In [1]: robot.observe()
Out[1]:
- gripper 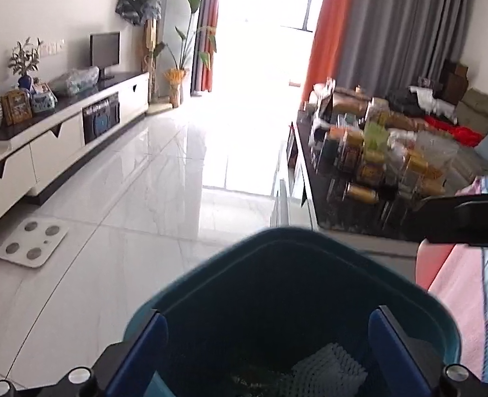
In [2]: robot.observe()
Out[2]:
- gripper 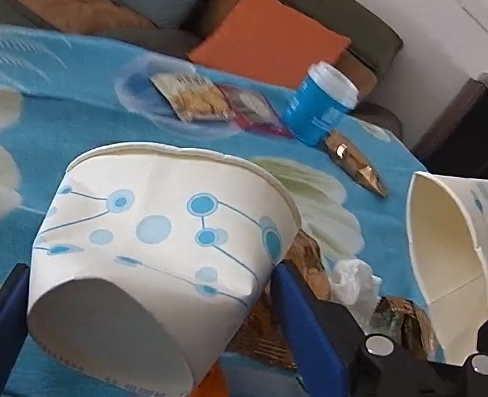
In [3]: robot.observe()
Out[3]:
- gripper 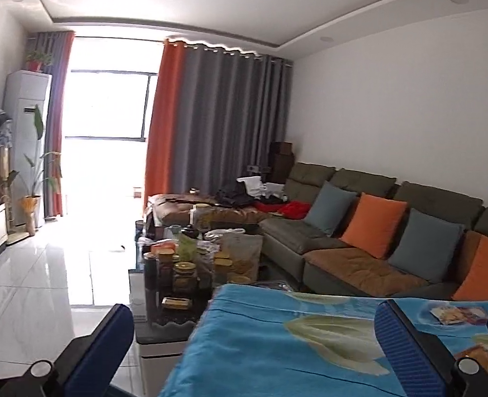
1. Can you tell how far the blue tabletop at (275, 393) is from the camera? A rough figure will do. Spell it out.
twenty-six centimetres
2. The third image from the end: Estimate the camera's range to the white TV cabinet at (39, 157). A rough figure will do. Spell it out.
one hundred twenty-six centimetres
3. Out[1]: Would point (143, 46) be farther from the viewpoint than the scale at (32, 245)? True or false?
true
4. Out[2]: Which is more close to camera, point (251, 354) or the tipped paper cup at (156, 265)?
the tipped paper cup at (156, 265)
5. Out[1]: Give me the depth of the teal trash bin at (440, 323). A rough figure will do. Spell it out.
eighteen centimetres
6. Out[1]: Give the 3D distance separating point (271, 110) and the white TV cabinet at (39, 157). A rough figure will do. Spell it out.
two hundred forty-five centimetres
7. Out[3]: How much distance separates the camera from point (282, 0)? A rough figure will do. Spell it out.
two hundred thirty-three centimetres
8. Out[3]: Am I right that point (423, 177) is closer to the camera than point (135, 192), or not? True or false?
true
